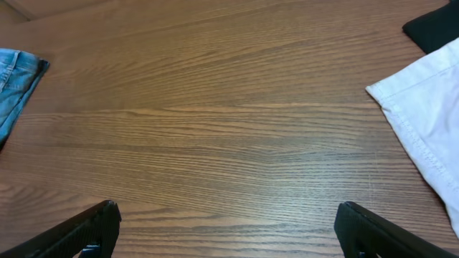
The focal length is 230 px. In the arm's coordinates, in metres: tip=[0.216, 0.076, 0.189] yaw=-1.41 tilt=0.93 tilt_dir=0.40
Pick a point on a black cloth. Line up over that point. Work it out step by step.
Black cloth: pixel (432, 29)
Spot straight below the gripper: (279, 233)
Offset right in the picture: about 0.225 m
Offset up in the picture: about 0.245 m
Picture right, in the arm's axes = (cos(yaw), sin(yaw)) = (cos(-1.41), sin(-1.41)) = (0.160, -0.987)
Picture up, in the arm's axes = (-sin(yaw), cos(yaw)) = (0.987, 0.160)
Move = offset right * picture right + offset up * picture up = 0.225 * (0.160, -0.987) + 0.245 * (0.987, 0.160) = (0.278, -0.183) m
Target = tip + move = (0.216, 0.076) + (0.278, -0.183) = (0.494, -0.107) m
Length of the move = sqrt(0.278^2 + (-0.183)^2) = 0.333 m
Lined up already (within 0.02 m)? 0.333 >= 0.02, so no
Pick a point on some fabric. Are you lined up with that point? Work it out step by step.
Fabric: pixel (417, 95)
Spot straight below the gripper: (279, 233)
Offset right in the picture: about 0.180 m
Offset up in the picture: about 0.151 m
Picture right, in the arm's axes = (cos(yaw), sin(yaw)) = (cos(-1.41), sin(-1.41)) = (0.160, -0.987)
Picture up, in the arm's axes = (-sin(yaw), cos(yaw)) = (0.987, 0.160)
Move = offset right * picture right + offset up * picture up = 0.180 * (0.160, -0.987) + 0.151 * (0.987, 0.160) = (0.178, -0.153) m
Target = tip + move = (0.216, 0.076) + (0.178, -0.153) = (0.394, -0.077) m
Length of the move = sqrt(0.178^2 + (-0.153)^2) = 0.235 m
Lined up (within 0.02 m)? 0.235 >= 0.02, so no
